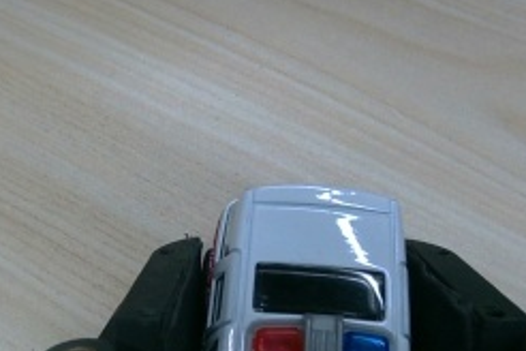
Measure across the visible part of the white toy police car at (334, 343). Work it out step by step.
Actual size ≈ 3.2 cm
Edges: (204, 343), (407, 343)
Apparent size = 407 − 204 = 203 px
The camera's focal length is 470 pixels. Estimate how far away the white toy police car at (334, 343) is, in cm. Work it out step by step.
Distance = focal length × actual size ÷ apparent size = 470 × 3.2 ÷ 203 = 7.4 cm
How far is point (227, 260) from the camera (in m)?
0.08
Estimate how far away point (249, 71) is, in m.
0.14
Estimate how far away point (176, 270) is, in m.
0.08
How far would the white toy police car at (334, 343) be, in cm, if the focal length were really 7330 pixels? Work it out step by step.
Distance = focal length × actual size ÷ apparent size = 7330 × 3.2 ÷ 203 = 115.5 cm
